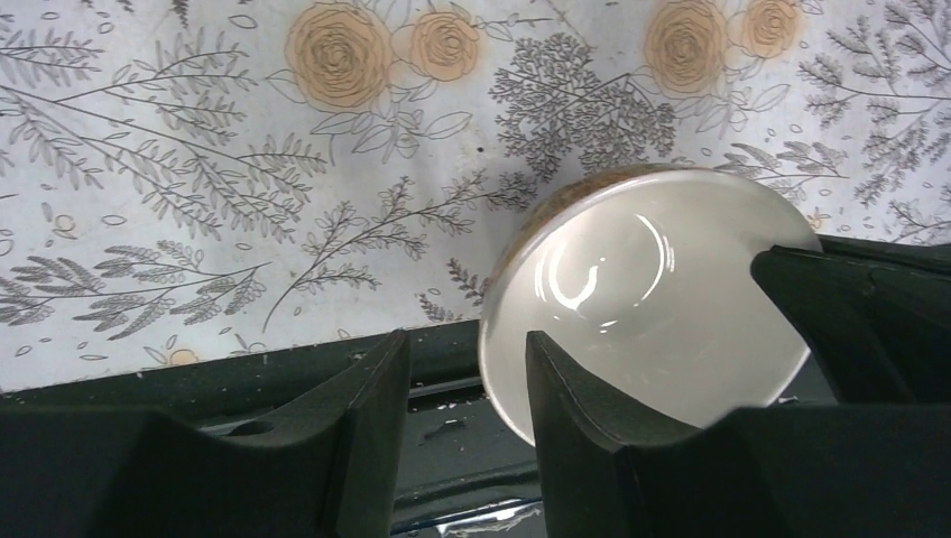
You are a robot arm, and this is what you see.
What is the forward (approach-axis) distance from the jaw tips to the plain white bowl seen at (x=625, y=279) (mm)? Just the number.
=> 44
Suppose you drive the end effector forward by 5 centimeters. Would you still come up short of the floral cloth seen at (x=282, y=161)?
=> Yes.
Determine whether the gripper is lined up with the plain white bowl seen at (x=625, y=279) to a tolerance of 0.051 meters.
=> No.
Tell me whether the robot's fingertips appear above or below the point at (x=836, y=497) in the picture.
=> Above.
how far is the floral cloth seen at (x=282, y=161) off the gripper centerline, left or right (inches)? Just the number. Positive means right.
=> -2.9
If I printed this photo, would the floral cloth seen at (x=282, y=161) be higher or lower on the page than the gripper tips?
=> Higher.
